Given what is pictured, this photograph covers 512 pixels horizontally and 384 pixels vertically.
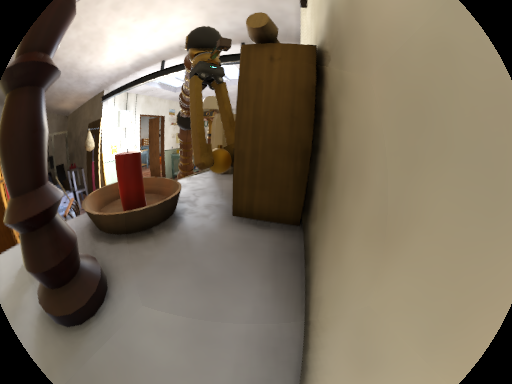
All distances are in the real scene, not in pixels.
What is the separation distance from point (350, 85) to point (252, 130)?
0.475ft

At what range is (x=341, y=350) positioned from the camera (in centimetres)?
3.5

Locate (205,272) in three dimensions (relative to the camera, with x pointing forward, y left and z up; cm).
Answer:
(13.6, 4.6, -7.3)

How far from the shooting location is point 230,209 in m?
0.27

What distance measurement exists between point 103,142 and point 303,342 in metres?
4.15

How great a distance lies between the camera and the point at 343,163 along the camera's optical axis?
8.6 cm

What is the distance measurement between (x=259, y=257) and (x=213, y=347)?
10.2 centimetres

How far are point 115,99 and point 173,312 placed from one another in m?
4.34

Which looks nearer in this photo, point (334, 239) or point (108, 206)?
point (334, 239)

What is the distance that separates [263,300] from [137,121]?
4.67m

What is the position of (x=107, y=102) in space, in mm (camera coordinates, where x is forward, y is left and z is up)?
(2199, 3135, 1889)

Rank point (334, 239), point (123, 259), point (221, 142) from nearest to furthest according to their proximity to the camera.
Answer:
point (334, 239)
point (123, 259)
point (221, 142)

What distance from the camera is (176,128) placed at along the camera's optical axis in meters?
4.84

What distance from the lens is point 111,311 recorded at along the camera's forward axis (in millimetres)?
70

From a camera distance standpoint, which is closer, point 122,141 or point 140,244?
point 140,244

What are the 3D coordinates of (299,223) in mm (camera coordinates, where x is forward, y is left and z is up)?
(226, -60, -44)

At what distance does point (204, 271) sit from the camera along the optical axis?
0.14 metres

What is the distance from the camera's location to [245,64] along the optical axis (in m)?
0.17

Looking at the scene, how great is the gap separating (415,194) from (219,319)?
0.13 meters

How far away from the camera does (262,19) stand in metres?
0.12

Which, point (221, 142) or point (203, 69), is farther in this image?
point (221, 142)

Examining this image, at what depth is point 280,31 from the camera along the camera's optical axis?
1.16 meters

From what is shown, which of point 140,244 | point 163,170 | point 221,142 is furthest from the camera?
point 163,170
